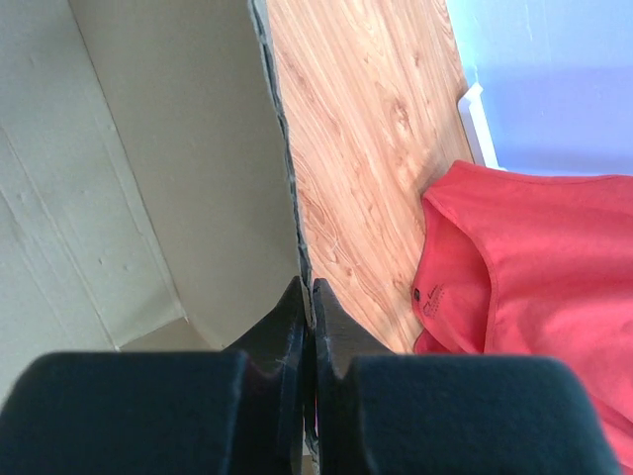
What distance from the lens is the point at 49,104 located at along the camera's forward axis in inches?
9.45

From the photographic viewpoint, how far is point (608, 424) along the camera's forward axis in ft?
1.291

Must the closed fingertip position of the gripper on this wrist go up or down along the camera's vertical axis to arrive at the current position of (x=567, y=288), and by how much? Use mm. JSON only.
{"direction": "down", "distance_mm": 37}

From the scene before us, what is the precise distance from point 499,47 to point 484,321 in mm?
365

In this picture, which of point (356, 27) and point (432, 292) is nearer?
point (356, 27)

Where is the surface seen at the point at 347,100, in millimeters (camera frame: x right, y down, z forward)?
(37, -146, 418)

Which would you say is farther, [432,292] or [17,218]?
[432,292]

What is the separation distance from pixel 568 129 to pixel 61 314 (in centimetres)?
64.2

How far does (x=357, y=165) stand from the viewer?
17.59 inches

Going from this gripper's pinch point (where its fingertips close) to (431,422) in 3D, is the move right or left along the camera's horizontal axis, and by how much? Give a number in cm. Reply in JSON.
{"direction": "right", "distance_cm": 1.6}

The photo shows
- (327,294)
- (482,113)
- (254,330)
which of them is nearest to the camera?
(254,330)

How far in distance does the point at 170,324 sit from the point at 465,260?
0.373 metres

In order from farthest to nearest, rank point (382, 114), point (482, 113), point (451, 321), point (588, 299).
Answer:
point (482, 113) → point (451, 321) → point (382, 114) → point (588, 299)

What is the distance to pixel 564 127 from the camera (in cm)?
54.6

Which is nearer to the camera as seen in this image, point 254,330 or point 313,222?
point 254,330

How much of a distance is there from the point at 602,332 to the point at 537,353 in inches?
2.77

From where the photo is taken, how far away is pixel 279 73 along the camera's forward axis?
357mm

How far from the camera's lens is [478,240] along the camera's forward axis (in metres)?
0.468

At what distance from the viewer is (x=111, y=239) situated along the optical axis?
27.9 cm

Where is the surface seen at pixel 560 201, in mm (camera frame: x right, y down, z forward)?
(259, -35, 401)

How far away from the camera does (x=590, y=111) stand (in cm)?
50.7

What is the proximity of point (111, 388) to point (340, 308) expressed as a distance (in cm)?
8.3

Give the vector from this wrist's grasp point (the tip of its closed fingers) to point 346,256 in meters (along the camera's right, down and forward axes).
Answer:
(0.046, 0.007, 0.316)

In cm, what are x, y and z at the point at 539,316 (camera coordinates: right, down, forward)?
(25.2, 9.0, 42.5)

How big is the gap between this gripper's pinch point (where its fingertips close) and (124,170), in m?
0.190

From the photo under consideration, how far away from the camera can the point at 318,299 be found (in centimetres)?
11.9

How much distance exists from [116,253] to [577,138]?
605mm
